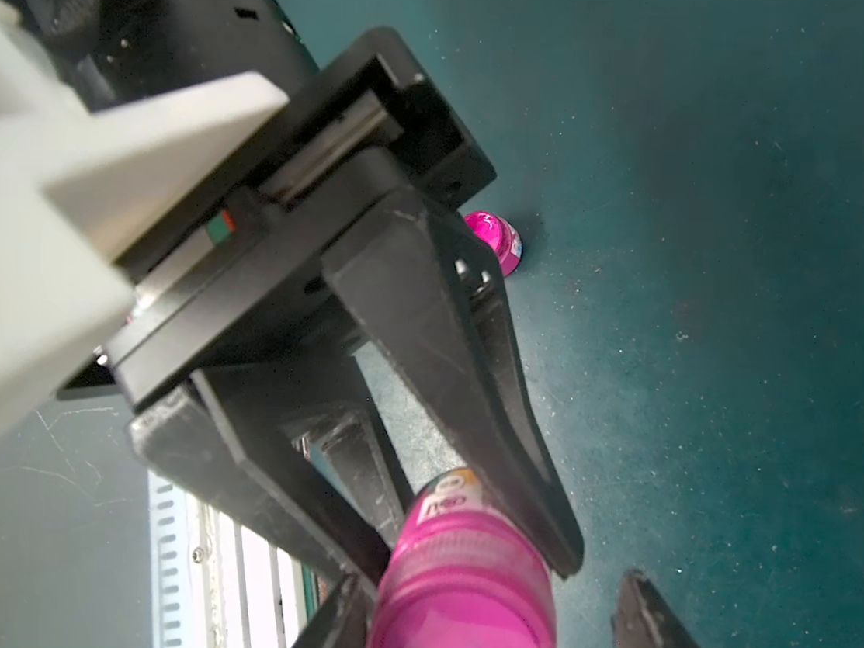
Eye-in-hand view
[request] Estimate the left/right move needed to align the gripper with the pink paint jar at (462, 642).
[reply] Left 0.3 cm
[request] Report the depth value at the pink paint jar at (462, 642).
[reply] Around 8.5 cm
